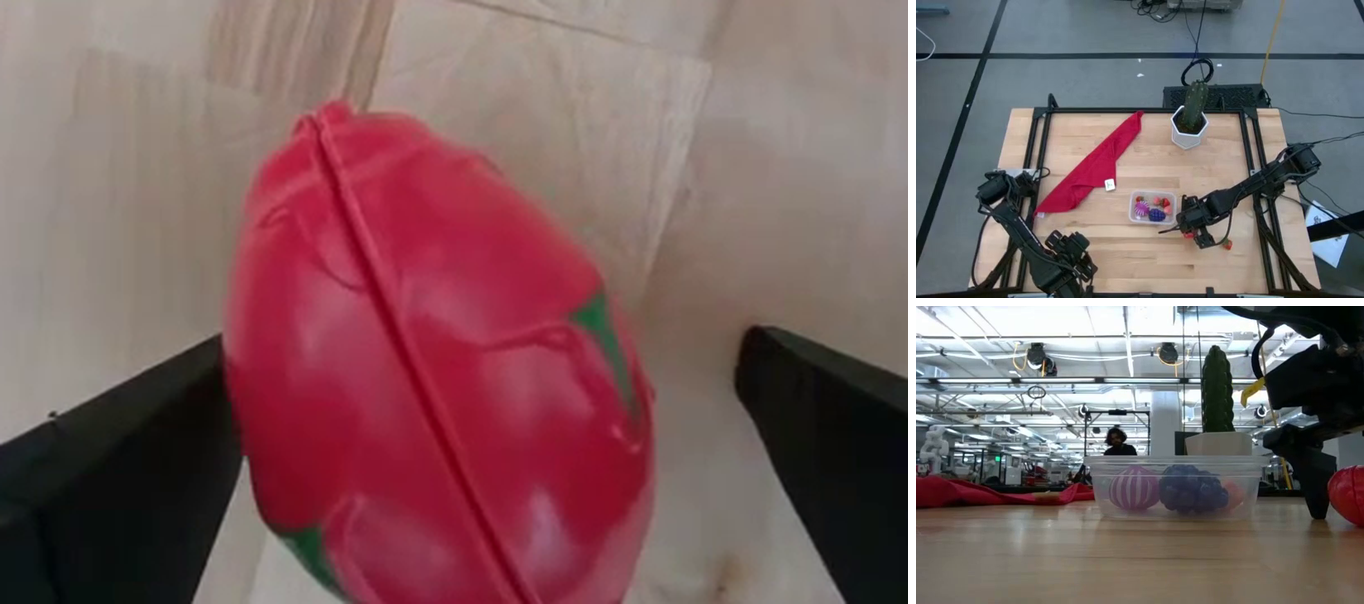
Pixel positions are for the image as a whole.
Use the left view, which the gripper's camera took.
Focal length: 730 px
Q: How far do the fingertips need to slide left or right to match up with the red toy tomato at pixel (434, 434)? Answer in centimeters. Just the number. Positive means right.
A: -1.0
